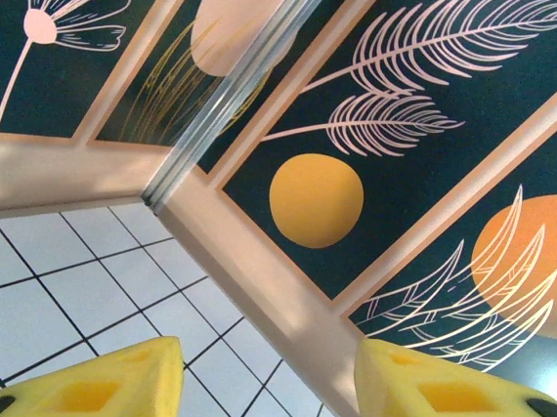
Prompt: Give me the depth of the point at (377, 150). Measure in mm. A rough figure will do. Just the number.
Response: 682

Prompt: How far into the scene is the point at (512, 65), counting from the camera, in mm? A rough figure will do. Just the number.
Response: 604

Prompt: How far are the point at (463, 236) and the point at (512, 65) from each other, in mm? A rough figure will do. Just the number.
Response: 274

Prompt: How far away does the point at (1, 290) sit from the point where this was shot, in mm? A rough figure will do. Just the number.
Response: 411

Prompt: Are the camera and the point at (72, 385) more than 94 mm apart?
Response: no

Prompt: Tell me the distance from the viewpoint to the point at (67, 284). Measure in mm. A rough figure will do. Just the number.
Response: 479

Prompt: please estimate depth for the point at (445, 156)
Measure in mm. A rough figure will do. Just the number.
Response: 649

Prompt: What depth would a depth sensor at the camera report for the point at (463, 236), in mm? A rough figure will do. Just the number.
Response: 652

